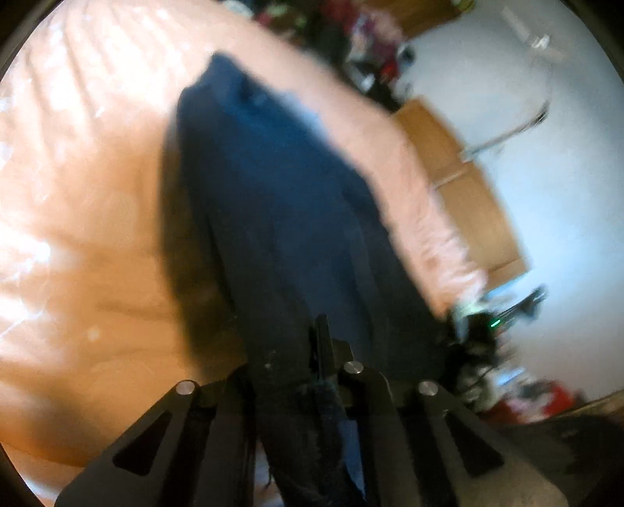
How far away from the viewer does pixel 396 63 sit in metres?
1.371

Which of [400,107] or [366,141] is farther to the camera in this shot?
[400,107]

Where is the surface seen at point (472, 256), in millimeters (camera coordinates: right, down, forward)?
(900, -20, 1130)

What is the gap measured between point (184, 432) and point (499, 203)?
1586mm

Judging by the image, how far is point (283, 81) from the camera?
529 millimetres

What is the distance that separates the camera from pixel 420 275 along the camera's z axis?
68.5cm

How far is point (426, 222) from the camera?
3.151 feet

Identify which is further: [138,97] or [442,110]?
[442,110]

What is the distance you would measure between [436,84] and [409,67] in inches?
13.61

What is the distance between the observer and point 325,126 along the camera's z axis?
60.3 centimetres

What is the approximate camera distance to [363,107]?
1.207m

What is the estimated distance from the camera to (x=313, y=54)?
3.839ft

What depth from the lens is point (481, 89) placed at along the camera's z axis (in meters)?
1.128

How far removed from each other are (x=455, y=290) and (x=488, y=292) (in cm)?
49.7

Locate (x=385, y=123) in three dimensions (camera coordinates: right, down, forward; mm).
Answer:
(441, -824, 1224)

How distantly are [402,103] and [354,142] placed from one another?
3.826 feet

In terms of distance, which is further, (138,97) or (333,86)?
(333,86)

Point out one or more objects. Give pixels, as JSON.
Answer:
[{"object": "dark navy garment", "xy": [289, 218]}, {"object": "peach bedsheet", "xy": [86, 218]}, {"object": "white wall", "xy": [546, 195]}]
